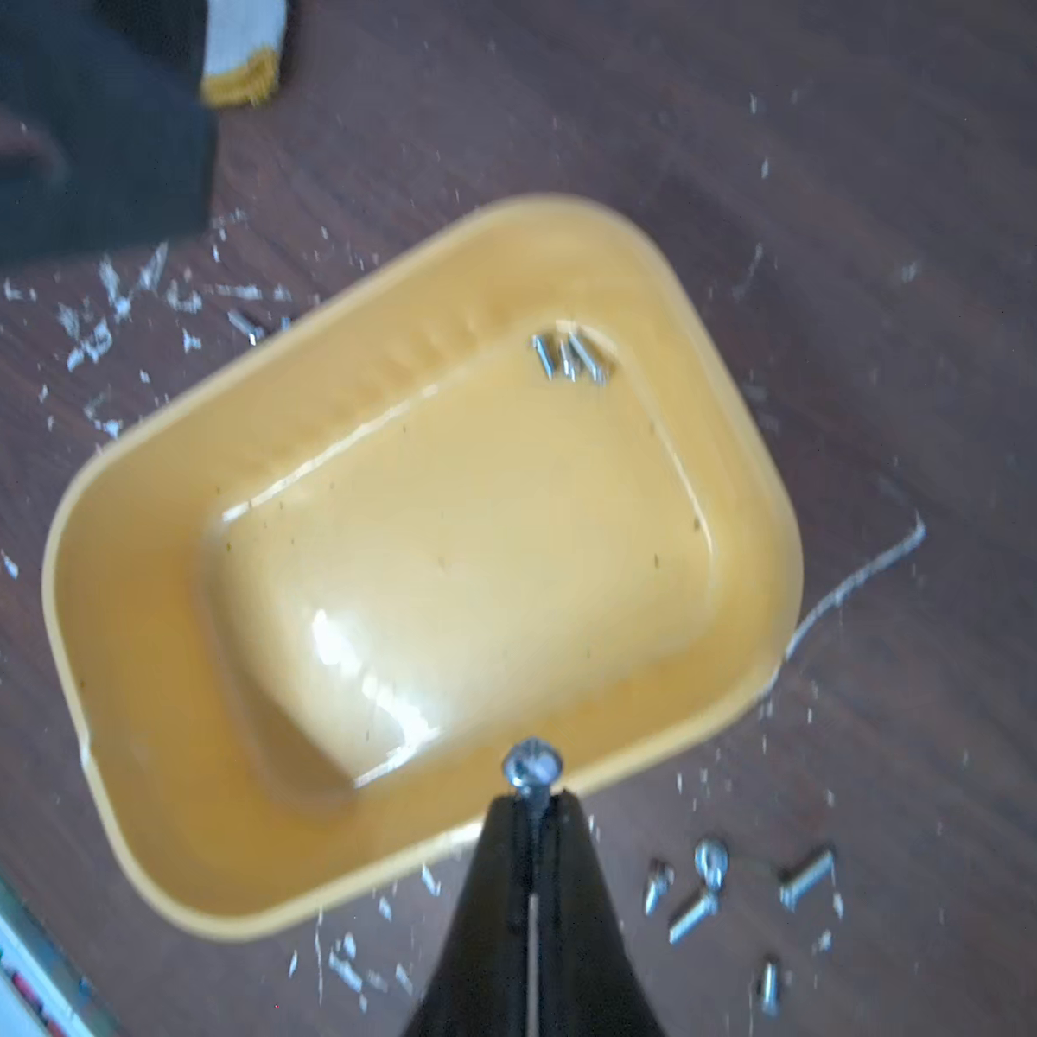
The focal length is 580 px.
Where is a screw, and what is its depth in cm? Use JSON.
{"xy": [817, 866], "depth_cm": 21.3}
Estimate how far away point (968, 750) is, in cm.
20.8
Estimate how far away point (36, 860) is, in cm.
28.1
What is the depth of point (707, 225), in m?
0.236
